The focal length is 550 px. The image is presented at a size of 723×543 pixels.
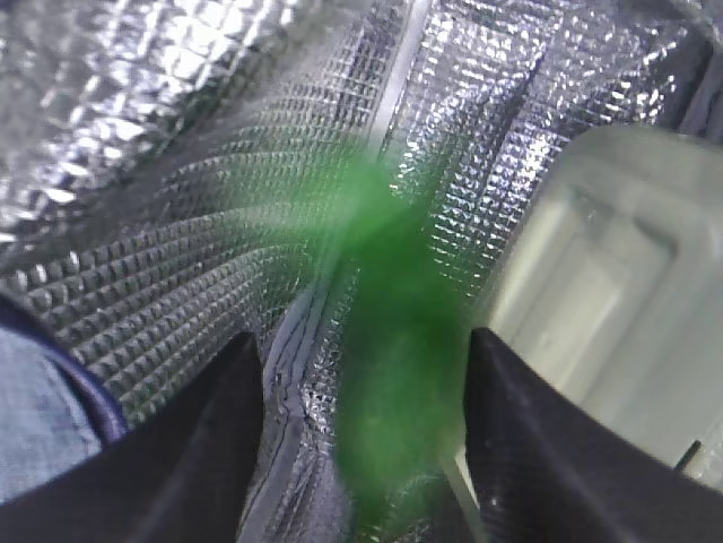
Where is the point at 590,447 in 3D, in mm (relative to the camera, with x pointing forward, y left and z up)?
(75, -31, -27)

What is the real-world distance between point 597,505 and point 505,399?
3.0 centimetres

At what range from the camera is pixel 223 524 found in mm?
93

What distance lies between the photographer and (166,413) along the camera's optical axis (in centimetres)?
8.7

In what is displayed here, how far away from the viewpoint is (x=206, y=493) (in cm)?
8.4

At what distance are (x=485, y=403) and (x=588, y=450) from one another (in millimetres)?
29

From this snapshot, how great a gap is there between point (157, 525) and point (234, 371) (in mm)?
37

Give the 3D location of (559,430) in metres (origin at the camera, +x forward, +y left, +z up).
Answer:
(0.080, -0.028, -0.026)

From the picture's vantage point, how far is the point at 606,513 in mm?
60

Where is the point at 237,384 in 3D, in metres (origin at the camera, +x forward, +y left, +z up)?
(0.100, 0.023, -0.024)

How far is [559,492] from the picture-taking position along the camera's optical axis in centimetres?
6.8

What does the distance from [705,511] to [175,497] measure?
0.06 meters

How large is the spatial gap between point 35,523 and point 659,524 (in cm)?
6.5

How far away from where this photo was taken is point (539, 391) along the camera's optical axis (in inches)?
3.59

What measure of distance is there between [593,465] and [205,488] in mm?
55

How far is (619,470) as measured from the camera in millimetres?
70

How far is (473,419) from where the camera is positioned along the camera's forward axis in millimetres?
112

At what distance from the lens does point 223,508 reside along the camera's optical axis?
0.306 ft
